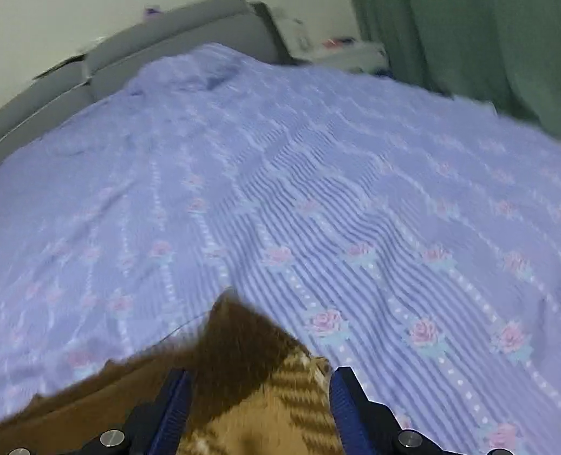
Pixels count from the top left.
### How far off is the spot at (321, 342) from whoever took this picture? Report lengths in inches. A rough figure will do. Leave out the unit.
8

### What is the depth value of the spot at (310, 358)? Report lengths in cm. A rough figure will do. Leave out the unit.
17

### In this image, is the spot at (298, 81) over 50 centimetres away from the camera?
Yes.

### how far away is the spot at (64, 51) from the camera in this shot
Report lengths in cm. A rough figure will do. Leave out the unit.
138

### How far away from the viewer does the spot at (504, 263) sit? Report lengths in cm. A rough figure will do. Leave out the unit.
22

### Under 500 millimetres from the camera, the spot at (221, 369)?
Yes.

